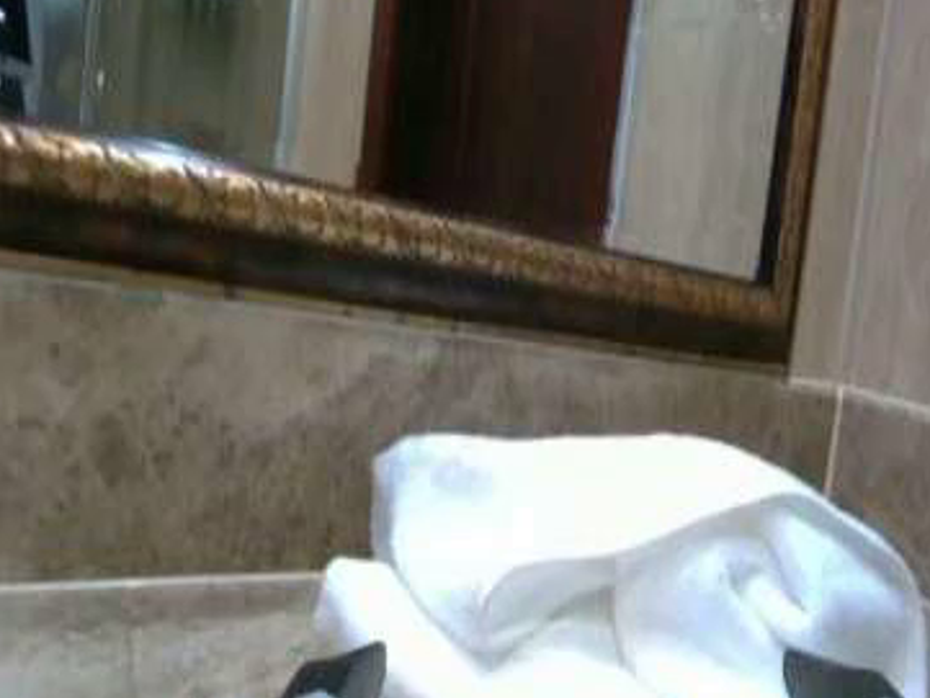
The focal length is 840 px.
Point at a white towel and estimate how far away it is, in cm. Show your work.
Position in the image: (580, 601)
Edge pixels: (320, 600), (918, 600)
Size in the image = 918 - 320 = 598 px
Physical size ≈ 26.7 cm
Distance = focal length · physical size / size in the image = 840 · 26.7 / 598 = 37.5 cm
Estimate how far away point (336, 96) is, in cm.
169.9
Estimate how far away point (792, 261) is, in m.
0.653
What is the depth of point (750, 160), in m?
0.823
